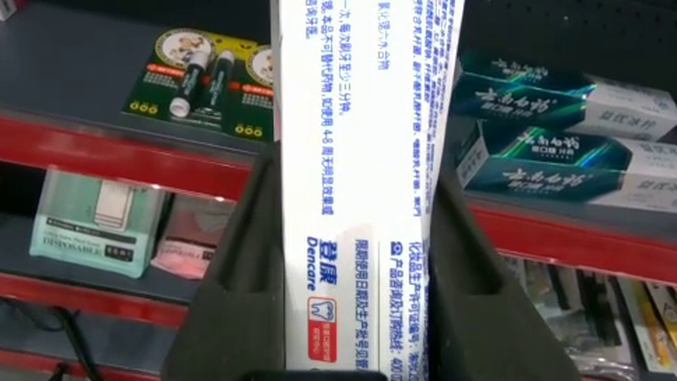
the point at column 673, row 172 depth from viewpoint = 39.3 centimetres.
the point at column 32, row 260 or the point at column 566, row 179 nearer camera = The point at column 566, row 179.
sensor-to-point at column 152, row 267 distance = 70.6 centimetres.
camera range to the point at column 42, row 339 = 96.5 centimetres.
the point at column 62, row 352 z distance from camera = 96.5 centimetres.
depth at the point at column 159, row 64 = 39.9 centimetres.
